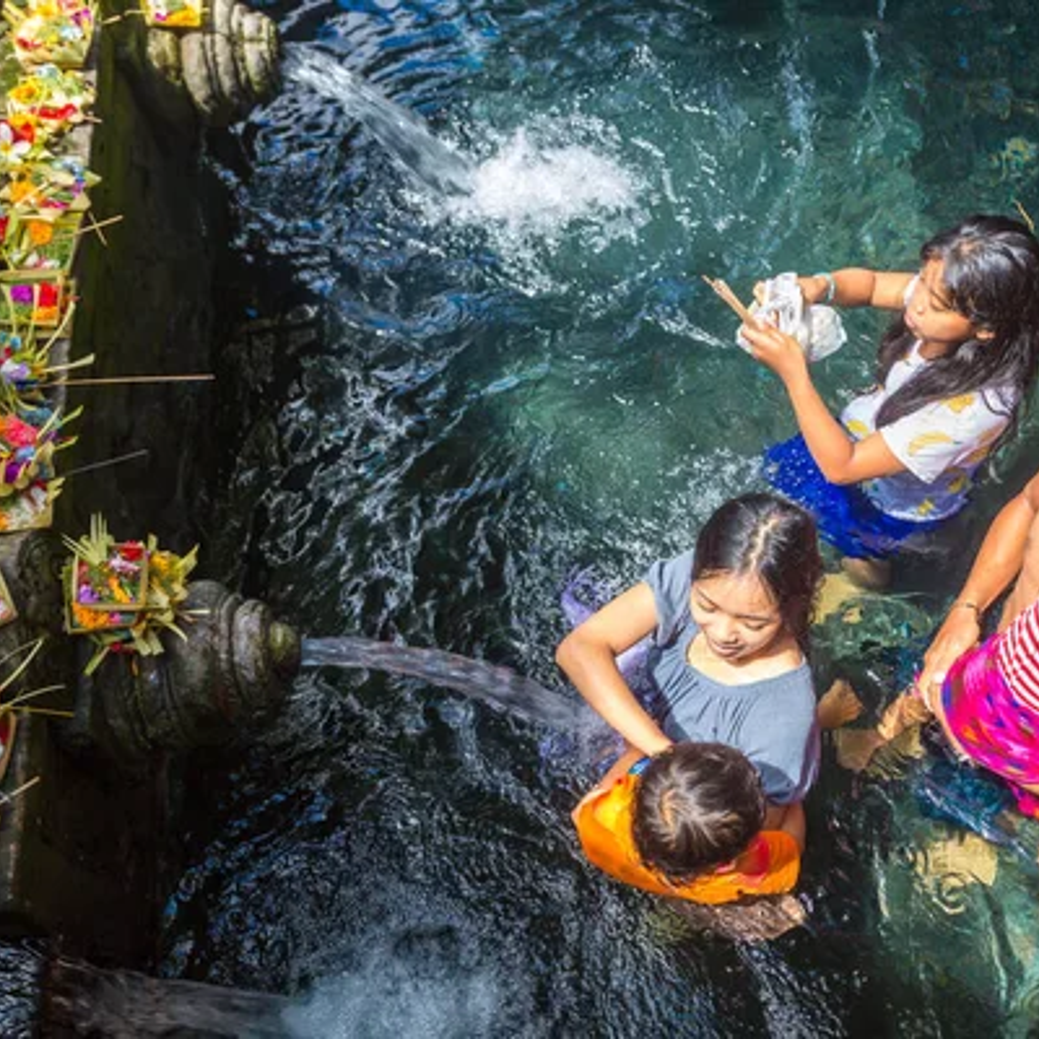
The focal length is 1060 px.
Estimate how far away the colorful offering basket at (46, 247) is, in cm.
362.3
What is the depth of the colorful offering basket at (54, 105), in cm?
390.4
